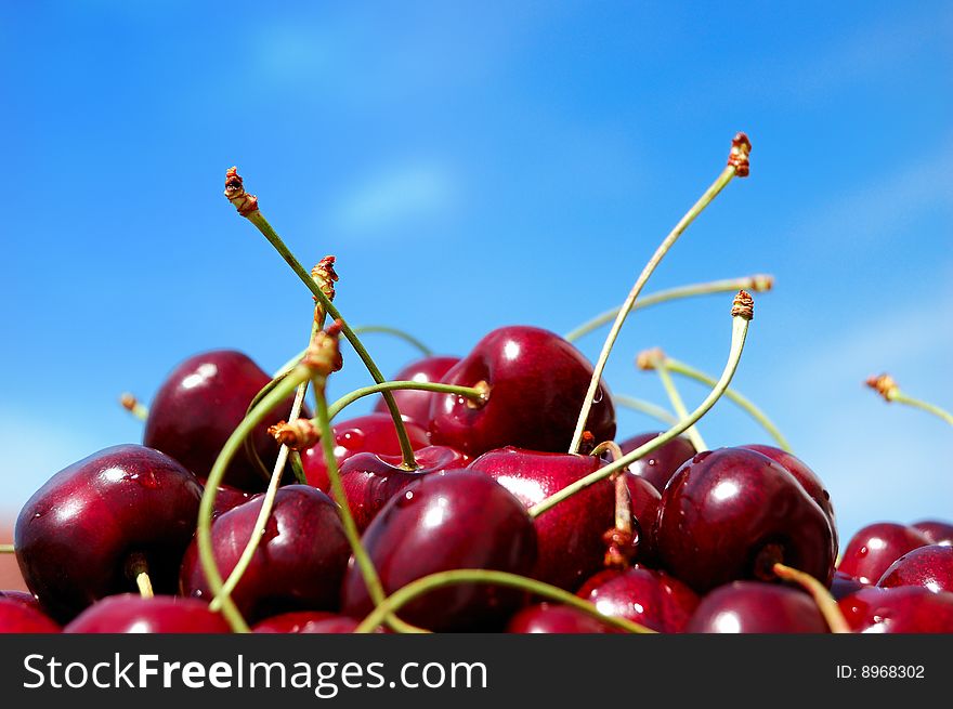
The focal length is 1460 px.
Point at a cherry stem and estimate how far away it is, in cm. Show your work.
Position in the image: (650, 267)
Edge pixels: (570, 451), (743, 135)
Span in pixels = √((743 − 570)² + (451 − 135)²) = 360 px
Actual span ≈ 5.0 cm
Depth = focal length × actual span / span in pixels = 1460 × 5.0 / 360 = 20.3 cm
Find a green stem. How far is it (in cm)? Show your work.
Position in the image: (493, 579)
Edge pixels: (380, 603), (653, 631)
Span in pixels = √((653 − 380)² + (631 − 603)²) = 274 px
Actual span ≈ 2.8 cm
Depth = focal length × actual span / span in pixels = 1460 × 2.8 / 274 = 14.9 cm
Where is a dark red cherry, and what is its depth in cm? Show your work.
Position in the image: (444, 546)
Edge pixels: (342, 593), (529, 517)
Span in pixels = √((529 − 342)² + (593 − 517)²) = 202 px
Actual span ≈ 2.2 cm
Depth = focal length × actual span / span in pixels = 1460 × 2.2 / 202 = 15.9 cm
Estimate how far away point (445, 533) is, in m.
0.159
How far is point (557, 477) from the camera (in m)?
0.185
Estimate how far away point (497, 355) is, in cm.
22.5
